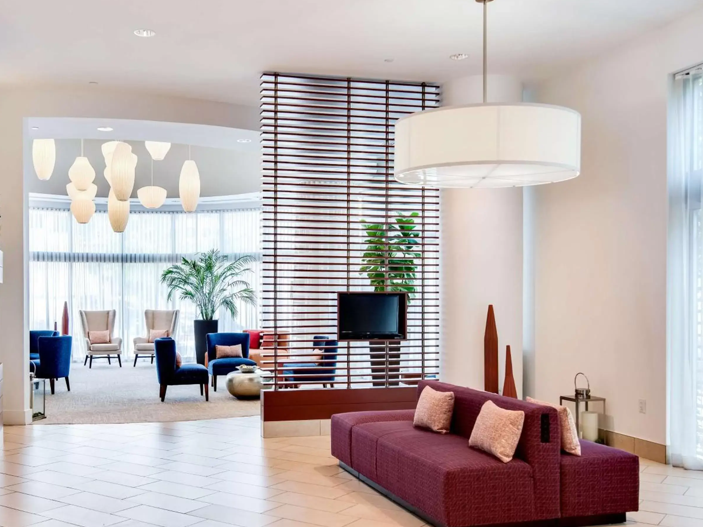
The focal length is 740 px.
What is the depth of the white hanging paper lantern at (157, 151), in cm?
959.4
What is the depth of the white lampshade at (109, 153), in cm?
974.2
